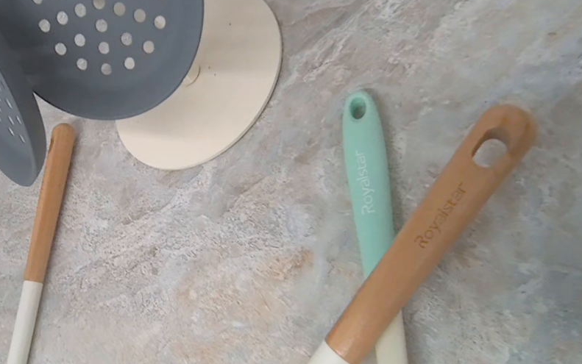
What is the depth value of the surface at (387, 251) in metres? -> 0.253
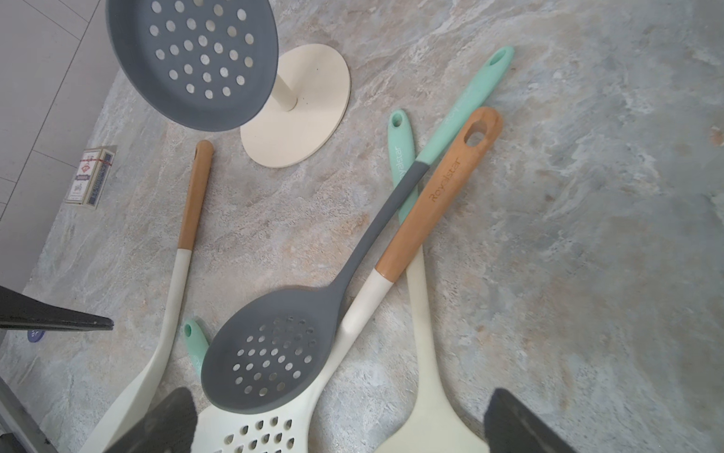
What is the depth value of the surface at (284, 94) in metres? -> 0.323
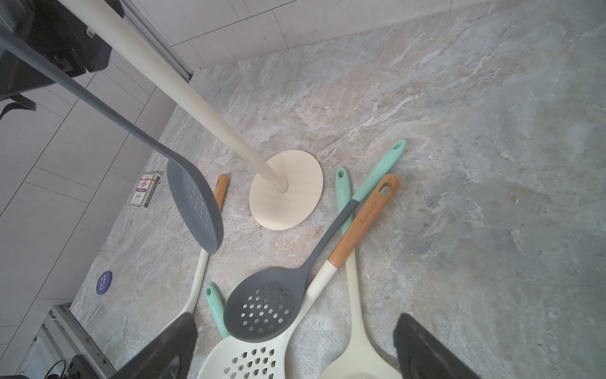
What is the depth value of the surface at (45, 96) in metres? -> 0.499
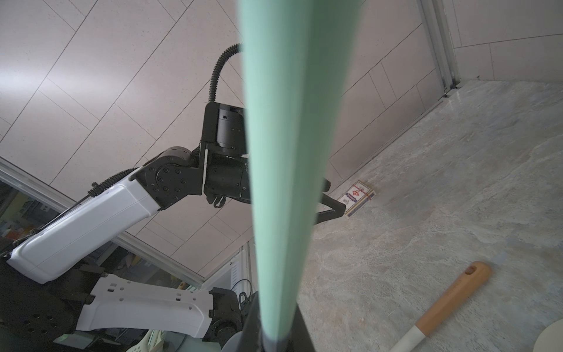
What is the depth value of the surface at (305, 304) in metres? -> 0.441
